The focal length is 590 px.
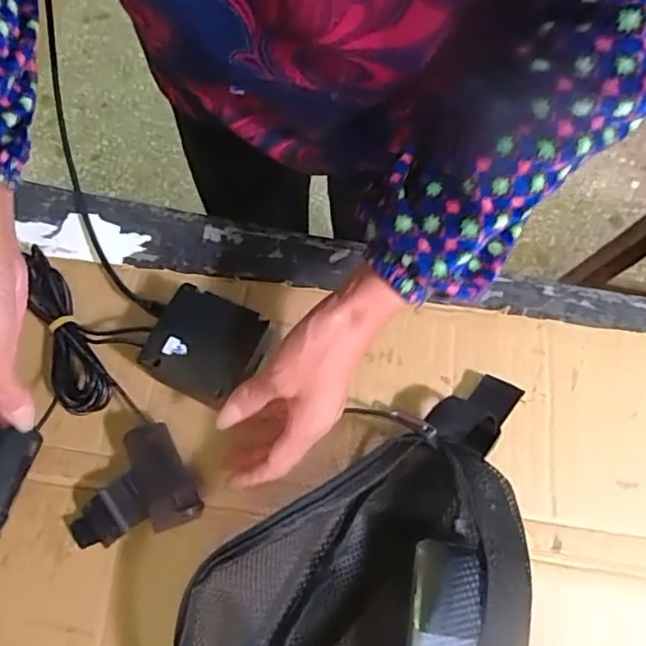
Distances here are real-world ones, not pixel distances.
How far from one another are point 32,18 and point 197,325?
0.222 metres

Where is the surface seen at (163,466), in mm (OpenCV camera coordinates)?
(-114, 102, 402)

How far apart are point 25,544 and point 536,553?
1.255 ft

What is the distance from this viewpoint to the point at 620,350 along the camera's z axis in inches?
20.23

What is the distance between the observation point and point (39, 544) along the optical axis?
0.416 meters

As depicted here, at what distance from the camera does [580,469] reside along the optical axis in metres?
0.472

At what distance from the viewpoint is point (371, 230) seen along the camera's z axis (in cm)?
33.7

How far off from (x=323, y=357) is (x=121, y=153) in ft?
4.188

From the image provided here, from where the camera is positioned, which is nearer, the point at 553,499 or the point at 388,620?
the point at 388,620

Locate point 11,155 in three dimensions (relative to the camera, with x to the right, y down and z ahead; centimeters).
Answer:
(-19.0, -10.1, 34.2)

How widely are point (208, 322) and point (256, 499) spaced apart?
139 millimetres

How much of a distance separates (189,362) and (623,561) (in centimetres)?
35.2

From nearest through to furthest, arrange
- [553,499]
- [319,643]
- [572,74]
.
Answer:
[572,74]
[319,643]
[553,499]

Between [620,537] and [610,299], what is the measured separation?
20.2cm

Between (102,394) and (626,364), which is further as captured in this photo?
(626,364)

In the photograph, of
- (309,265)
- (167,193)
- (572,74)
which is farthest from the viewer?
(167,193)

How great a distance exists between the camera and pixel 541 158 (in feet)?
1.047

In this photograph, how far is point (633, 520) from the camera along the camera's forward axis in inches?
18.28

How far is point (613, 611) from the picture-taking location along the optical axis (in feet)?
1.433

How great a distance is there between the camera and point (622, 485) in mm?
474

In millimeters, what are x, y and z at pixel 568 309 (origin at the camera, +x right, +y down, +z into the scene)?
(209, -10, 535)

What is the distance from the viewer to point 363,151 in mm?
477

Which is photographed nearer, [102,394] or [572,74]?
[572,74]
